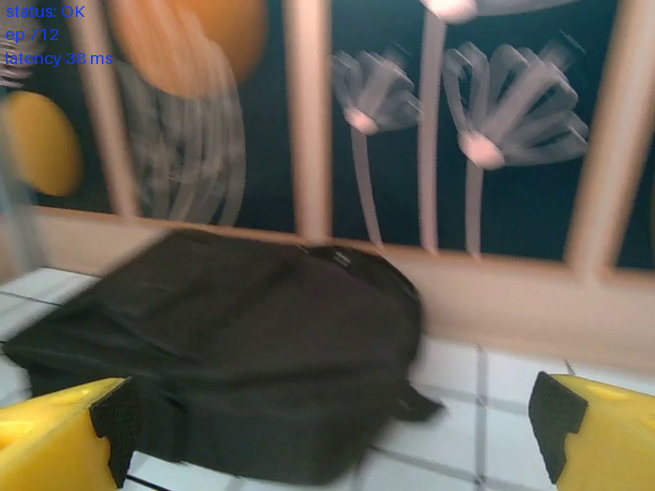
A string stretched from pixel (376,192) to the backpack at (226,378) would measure 313 millimeters.
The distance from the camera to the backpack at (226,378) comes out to 323 millimeters.
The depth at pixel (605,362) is 494 millimeters.
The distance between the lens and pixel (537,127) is 444 millimeters.
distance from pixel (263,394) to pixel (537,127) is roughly 398 millimeters
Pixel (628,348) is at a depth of 494 millimeters.
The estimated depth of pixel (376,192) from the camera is 535 millimeters.
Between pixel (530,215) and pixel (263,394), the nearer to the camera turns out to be pixel (263,394).
